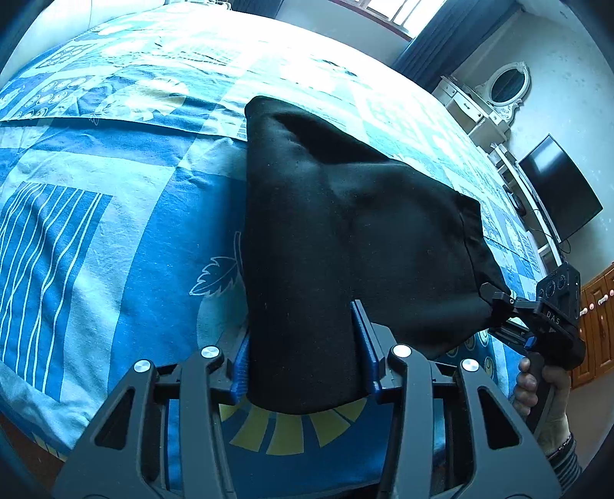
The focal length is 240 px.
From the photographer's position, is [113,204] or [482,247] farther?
[482,247]

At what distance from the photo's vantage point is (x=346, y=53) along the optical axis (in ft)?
2.553

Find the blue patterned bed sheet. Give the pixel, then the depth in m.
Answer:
[115, 215], 0.132 m

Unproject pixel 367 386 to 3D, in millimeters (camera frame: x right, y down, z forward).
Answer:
(24, 53, 79)

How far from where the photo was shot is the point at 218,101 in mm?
245

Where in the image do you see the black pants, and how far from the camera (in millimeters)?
[338,238], 132 millimeters

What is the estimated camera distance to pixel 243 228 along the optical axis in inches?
6.81

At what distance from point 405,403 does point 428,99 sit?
57.15 inches

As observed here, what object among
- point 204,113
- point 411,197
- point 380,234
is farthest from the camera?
point 204,113

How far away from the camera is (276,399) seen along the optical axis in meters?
0.083

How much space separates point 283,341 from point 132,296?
0.328 feet

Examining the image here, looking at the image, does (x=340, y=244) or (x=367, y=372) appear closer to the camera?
(x=367, y=372)

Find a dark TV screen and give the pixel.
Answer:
(557, 188)

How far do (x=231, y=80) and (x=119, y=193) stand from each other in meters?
0.264

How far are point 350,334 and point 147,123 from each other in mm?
272

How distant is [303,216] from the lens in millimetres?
120

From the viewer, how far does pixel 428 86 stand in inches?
87.95

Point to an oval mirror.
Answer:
(507, 85)

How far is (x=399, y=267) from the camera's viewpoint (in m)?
0.162

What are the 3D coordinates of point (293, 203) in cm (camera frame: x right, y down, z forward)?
(-0.6, -2.4, 12.1)

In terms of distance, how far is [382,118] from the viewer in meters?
0.431
